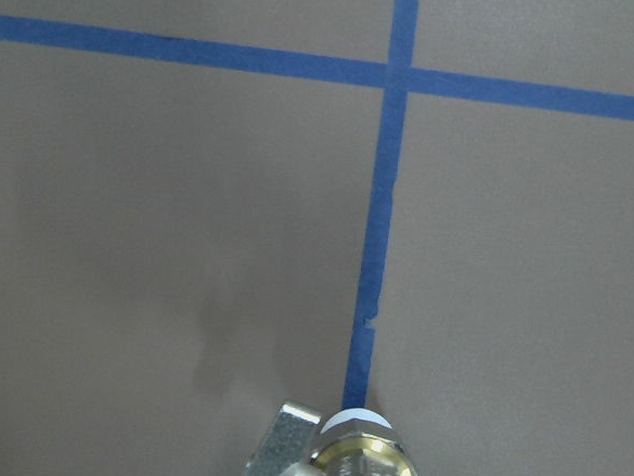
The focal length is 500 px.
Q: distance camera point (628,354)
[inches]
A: 8.5
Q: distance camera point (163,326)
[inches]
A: 8.4
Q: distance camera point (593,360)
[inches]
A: 8.5
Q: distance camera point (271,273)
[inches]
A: 8.4
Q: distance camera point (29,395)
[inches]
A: 8.5
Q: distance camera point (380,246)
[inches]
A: 8.3
